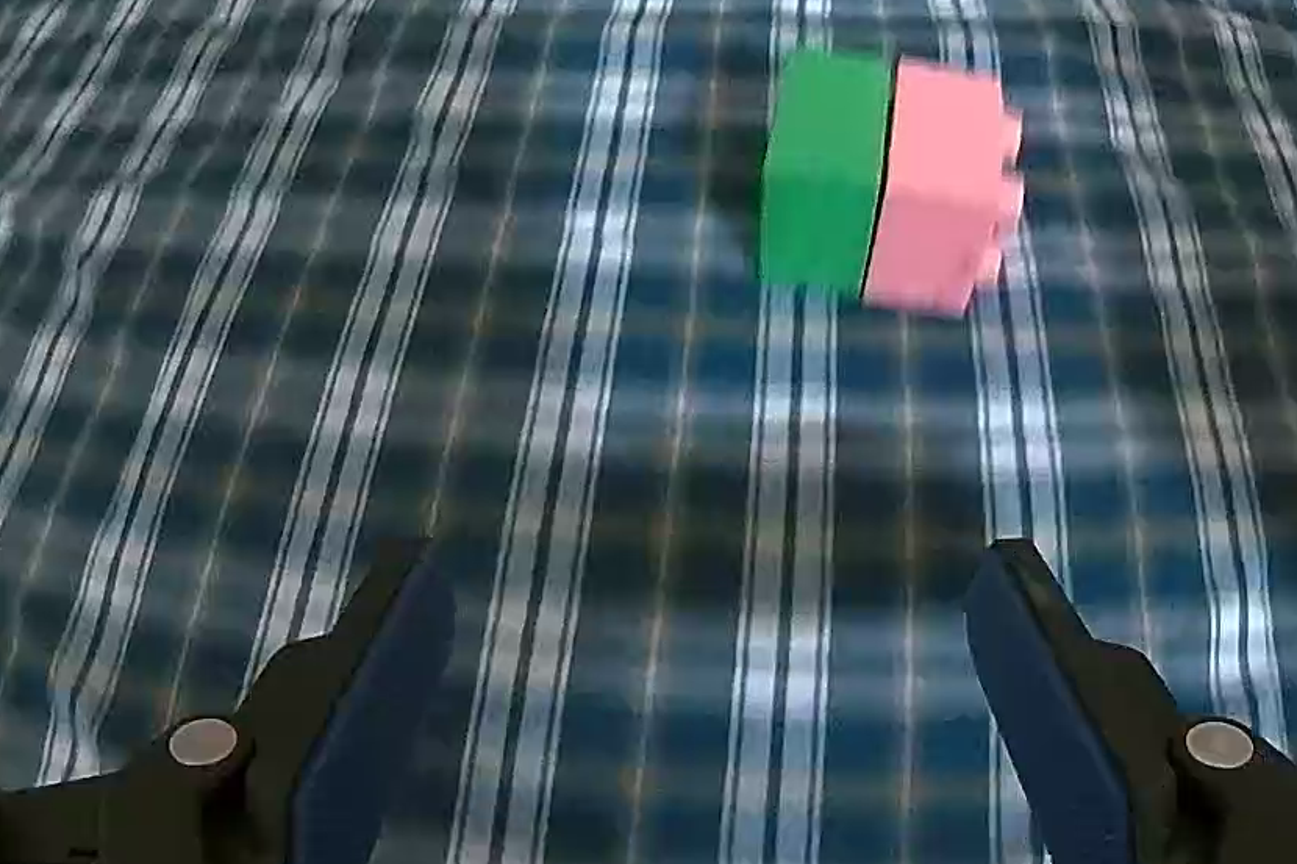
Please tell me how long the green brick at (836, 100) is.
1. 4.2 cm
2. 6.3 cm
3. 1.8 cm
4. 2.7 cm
1
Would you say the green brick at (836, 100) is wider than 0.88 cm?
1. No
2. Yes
2
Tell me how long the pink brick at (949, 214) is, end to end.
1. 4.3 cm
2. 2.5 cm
1
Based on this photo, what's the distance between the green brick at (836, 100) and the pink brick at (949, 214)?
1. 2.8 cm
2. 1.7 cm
1
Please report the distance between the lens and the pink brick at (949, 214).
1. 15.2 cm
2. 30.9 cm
1
